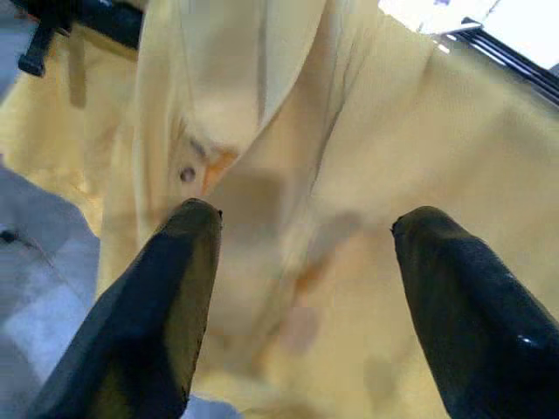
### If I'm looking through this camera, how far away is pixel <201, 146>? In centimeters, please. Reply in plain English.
Along the camera's viewing axis, pixel <201, 146> is 16.2 centimeters out.

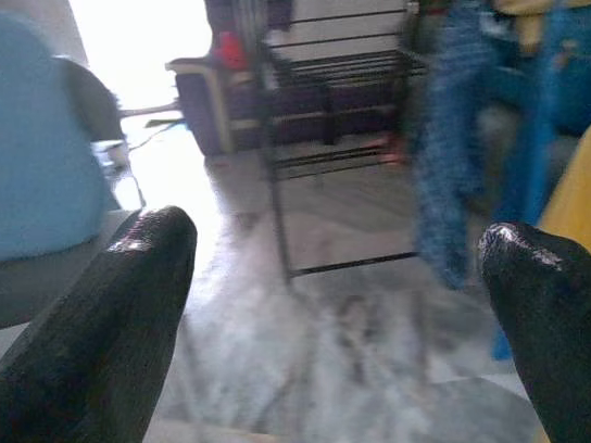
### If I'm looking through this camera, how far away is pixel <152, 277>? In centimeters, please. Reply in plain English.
Along the camera's viewing axis, pixel <152, 277> is 7.6 centimeters out.

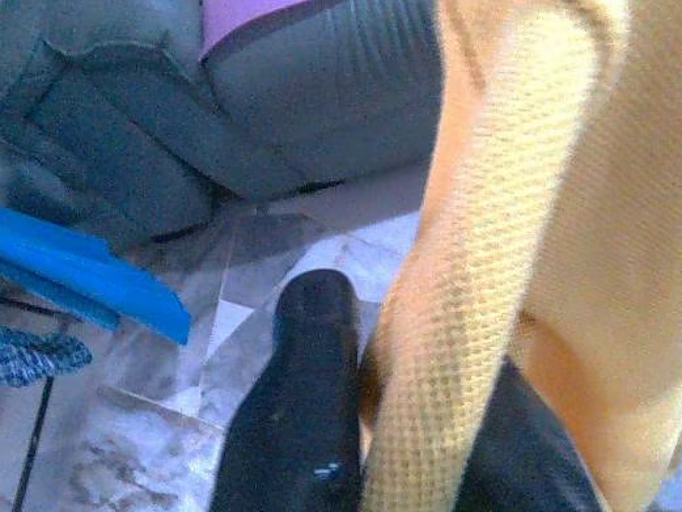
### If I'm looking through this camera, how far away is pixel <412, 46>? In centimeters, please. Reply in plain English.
Along the camera's viewing axis, pixel <412, 46> is 72.7 centimeters out.

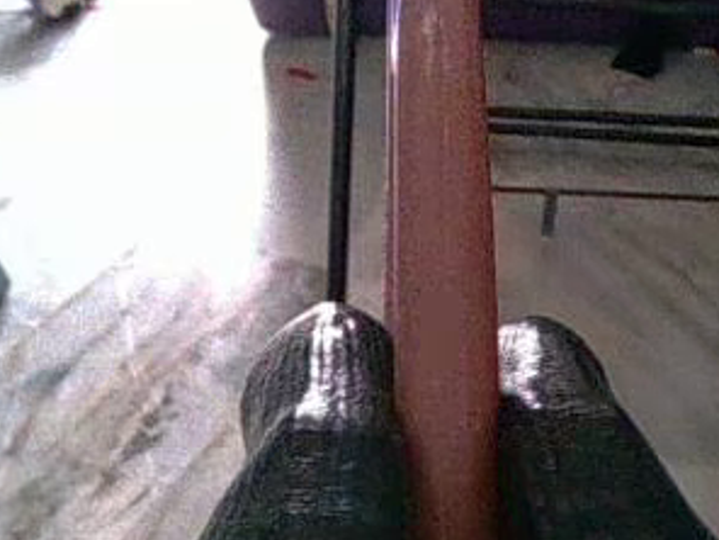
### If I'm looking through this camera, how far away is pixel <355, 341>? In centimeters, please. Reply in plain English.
Along the camera's viewing axis, pixel <355, 341> is 8.3 centimeters out.

